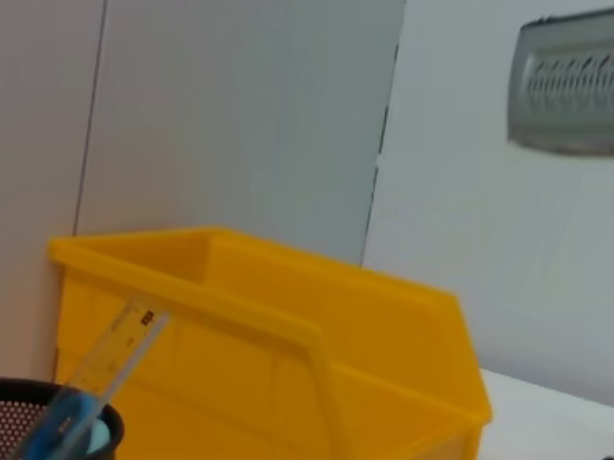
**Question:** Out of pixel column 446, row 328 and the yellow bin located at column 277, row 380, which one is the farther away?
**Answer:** pixel column 446, row 328

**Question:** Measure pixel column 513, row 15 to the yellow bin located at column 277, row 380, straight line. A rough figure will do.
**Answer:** 19 inches

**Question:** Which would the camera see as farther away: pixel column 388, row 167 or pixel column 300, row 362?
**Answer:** pixel column 388, row 167

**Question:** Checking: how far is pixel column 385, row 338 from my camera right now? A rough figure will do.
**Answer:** 23 inches

